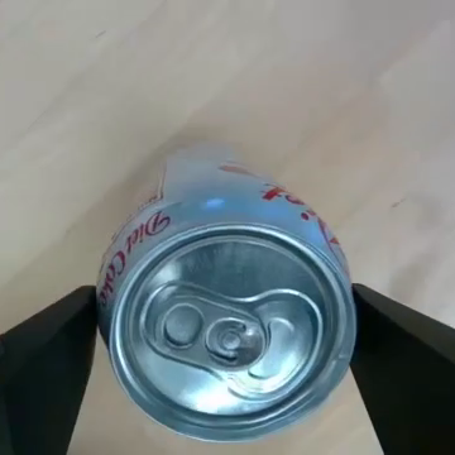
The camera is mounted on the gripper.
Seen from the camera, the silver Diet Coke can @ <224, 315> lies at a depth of 3.8 in.
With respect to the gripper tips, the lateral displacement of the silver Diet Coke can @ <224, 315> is 0.1 in right.
